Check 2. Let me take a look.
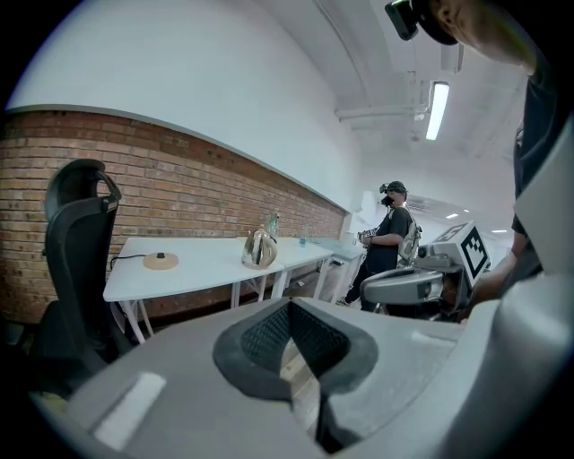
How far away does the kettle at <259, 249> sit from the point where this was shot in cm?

67.0

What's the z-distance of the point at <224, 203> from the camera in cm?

101.5

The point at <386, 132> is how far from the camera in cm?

220.8

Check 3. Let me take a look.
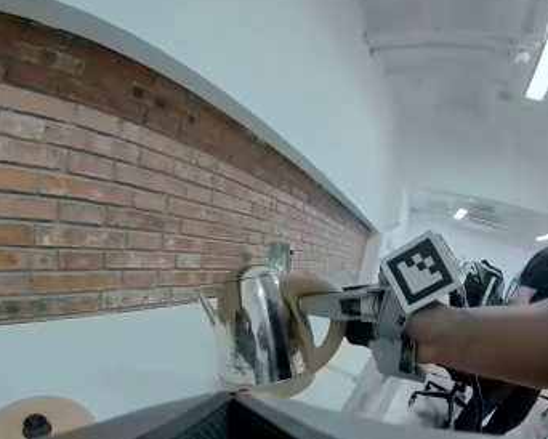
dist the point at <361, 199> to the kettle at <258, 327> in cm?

201.1

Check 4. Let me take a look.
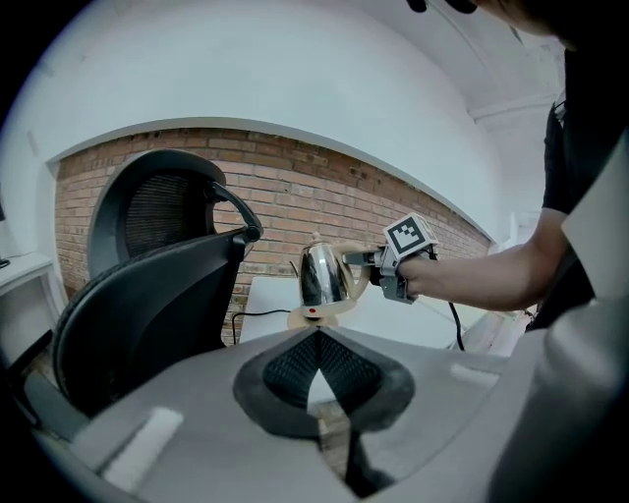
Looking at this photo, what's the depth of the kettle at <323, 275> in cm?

35.4

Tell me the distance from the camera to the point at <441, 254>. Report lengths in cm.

123.6

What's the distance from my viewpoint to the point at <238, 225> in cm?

65.3

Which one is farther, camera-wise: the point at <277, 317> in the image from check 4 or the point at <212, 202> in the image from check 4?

point at <277, 317> in the image from check 4

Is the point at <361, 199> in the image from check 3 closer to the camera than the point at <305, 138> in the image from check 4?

no

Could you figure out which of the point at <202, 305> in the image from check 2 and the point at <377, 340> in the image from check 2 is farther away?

point at <202, 305> in the image from check 2

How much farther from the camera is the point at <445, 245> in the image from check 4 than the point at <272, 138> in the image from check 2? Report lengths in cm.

17.2

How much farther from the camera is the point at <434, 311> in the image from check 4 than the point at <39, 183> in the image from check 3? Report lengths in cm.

17.5

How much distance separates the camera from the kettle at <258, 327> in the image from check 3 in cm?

30.3

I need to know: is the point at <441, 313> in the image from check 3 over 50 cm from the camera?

no

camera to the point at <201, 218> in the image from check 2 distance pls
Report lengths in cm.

89.1

